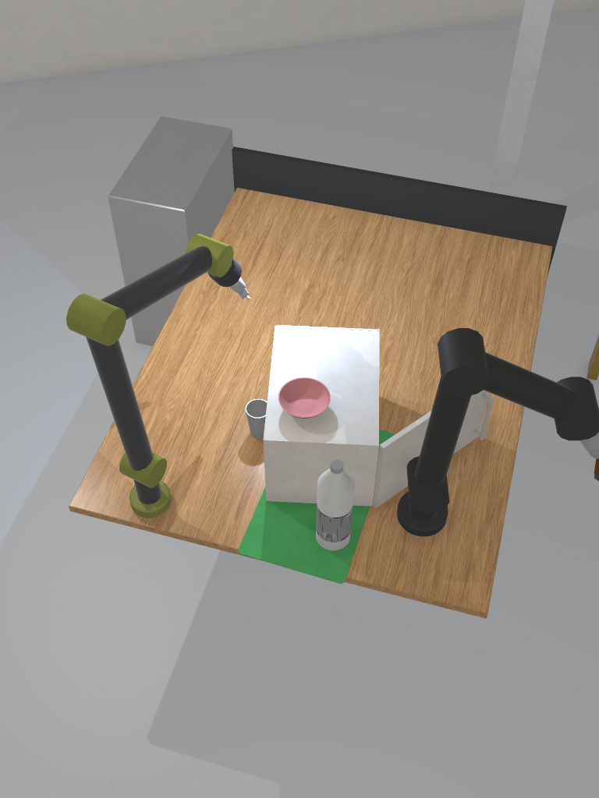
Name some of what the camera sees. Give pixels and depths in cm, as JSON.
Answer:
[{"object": "cup", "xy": [256, 417], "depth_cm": 258.5}]

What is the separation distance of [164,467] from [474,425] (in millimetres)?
832

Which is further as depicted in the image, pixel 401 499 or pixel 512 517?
pixel 512 517

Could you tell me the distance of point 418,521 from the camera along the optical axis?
237.6cm

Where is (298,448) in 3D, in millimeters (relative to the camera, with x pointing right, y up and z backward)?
(-3, -120, -2266)

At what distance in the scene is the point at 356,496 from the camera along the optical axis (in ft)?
7.919

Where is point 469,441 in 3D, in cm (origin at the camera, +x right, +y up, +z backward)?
(46.4, -11.6, -256.4)

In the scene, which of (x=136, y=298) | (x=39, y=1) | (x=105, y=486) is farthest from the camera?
(x=39, y=1)

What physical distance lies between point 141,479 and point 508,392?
911mm

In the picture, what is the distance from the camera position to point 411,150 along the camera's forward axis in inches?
176.58

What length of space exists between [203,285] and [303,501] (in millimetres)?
879

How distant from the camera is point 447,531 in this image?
2.400m

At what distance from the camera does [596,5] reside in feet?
17.482

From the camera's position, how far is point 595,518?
3171 millimetres

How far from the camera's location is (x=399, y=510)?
2399 millimetres

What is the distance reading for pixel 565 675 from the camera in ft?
9.250

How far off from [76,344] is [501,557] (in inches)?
71.16

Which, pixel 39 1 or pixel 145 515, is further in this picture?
pixel 39 1
